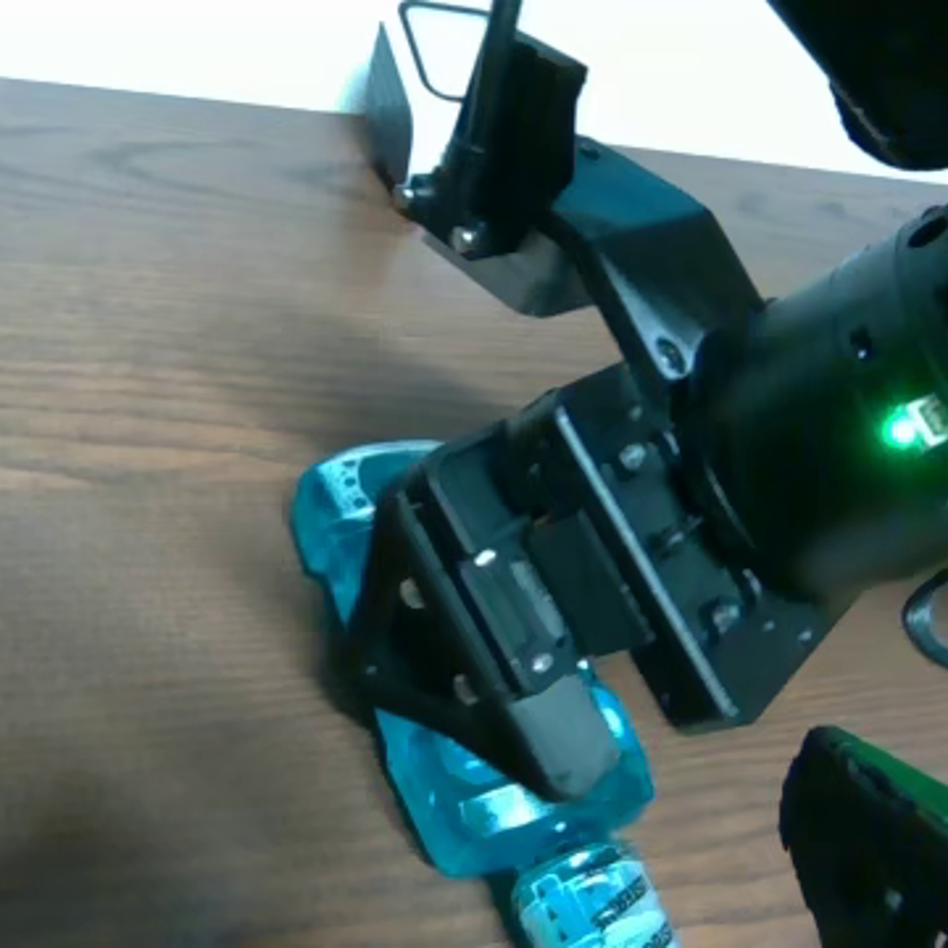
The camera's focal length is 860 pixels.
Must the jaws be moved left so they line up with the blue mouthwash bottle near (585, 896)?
No
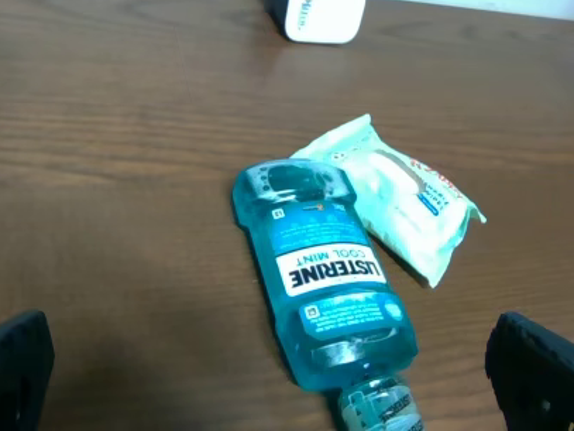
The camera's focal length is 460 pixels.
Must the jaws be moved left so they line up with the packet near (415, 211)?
No
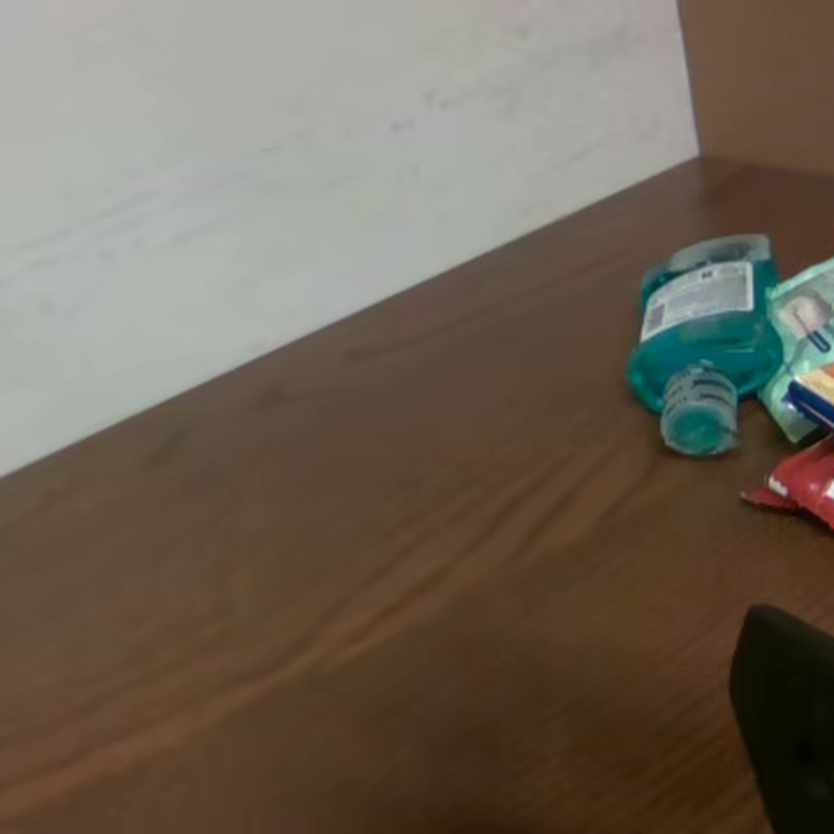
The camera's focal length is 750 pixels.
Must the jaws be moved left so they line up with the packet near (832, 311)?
No
